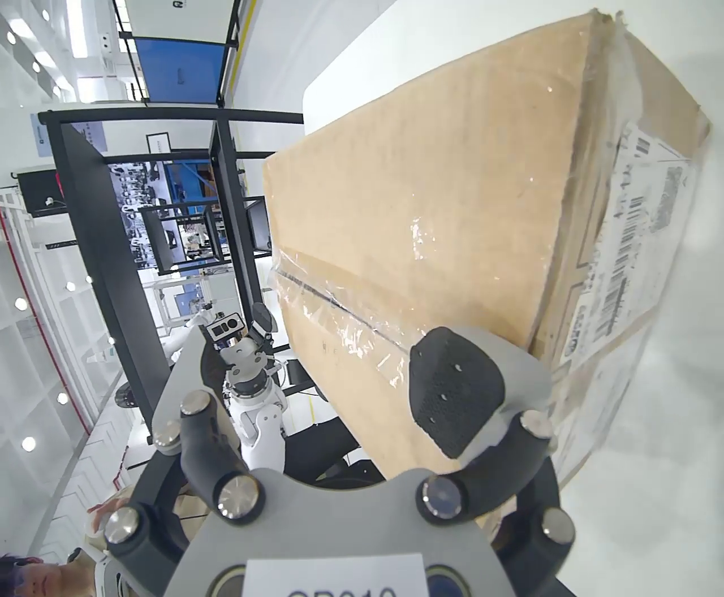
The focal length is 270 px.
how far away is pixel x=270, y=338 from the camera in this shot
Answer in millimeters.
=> 454 millimeters
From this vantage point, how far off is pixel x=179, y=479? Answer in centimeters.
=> 7.3 centimeters
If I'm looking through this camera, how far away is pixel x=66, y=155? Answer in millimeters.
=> 521 millimeters
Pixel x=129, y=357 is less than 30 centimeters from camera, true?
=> no
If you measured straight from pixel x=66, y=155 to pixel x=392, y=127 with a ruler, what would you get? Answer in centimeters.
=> 77.0 centimeters
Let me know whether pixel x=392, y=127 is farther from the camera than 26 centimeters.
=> no
